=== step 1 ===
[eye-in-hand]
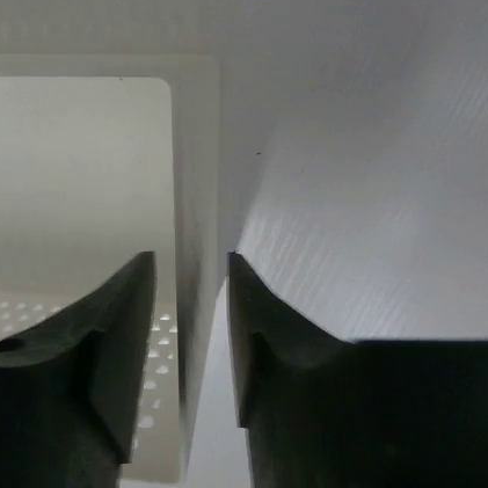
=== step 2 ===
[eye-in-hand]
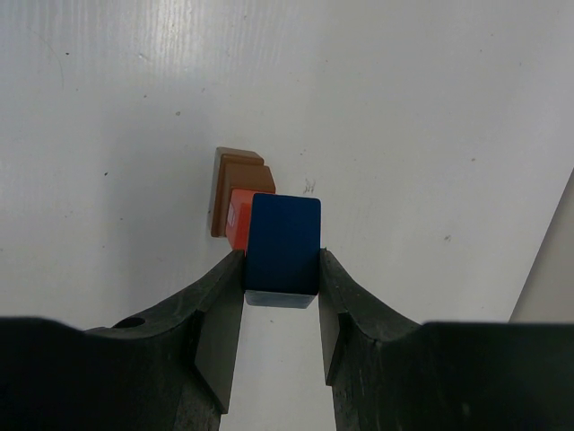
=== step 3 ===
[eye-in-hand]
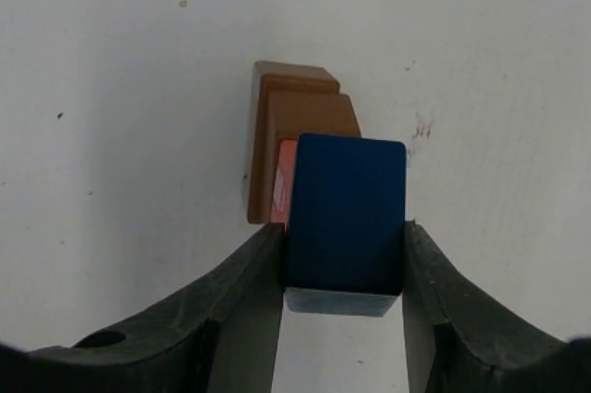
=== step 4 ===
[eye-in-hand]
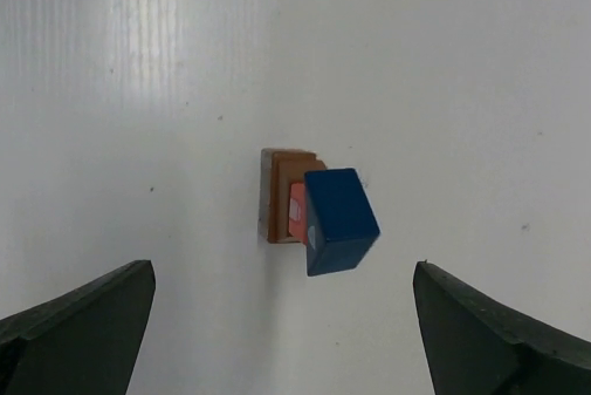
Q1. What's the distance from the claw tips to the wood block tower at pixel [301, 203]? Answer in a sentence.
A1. Measured from the fingertips, the wood block tower at pixel [301, 203] is 10 cm away.

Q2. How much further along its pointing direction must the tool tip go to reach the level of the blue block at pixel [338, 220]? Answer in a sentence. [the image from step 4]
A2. For the fingertips to be even with the blue block at pixel [338, 220], the arm must advance 6 cm.

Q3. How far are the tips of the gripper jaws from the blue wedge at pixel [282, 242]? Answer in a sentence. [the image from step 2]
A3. Measured from the fingertips, the blue wedge at pixel [282, 242] is 1 cm away.

